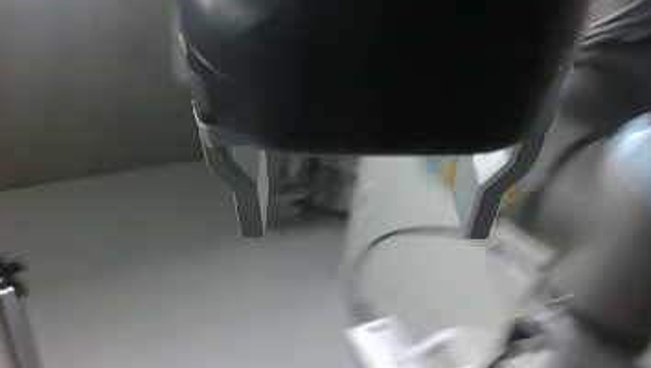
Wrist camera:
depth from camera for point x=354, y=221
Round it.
1.9 m
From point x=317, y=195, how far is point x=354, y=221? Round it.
0.5 m
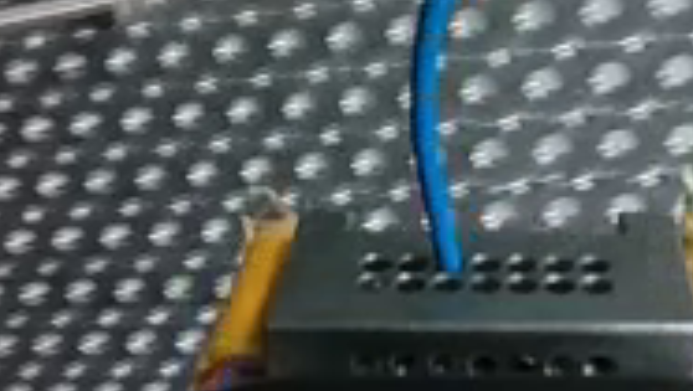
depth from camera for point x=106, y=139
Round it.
0.4 m
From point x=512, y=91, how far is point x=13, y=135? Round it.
0.2 m
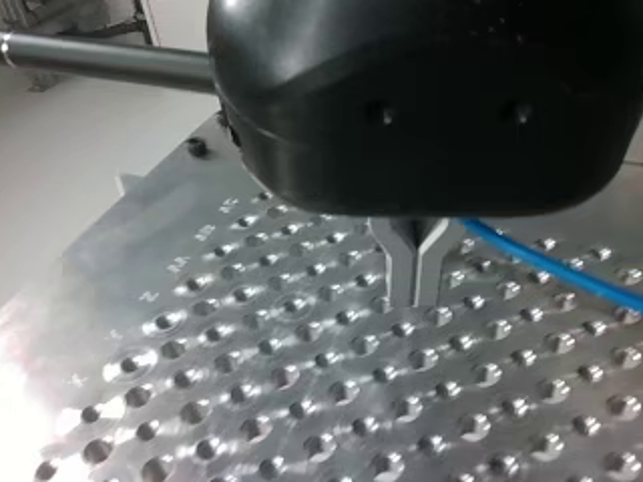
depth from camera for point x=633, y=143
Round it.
0.3 m
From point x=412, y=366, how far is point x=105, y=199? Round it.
1.4 m
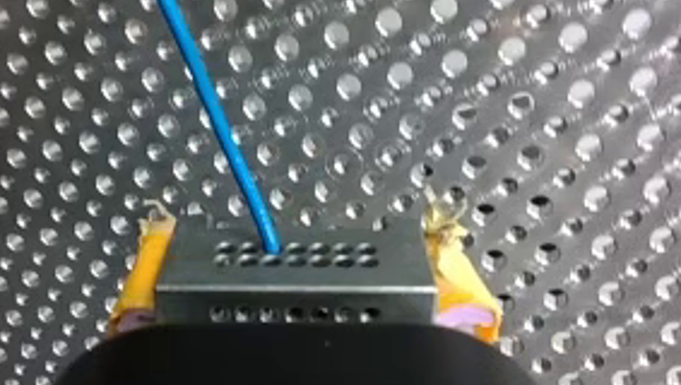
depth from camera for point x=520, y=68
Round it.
0.3 m
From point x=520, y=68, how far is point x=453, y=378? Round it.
0.2 m
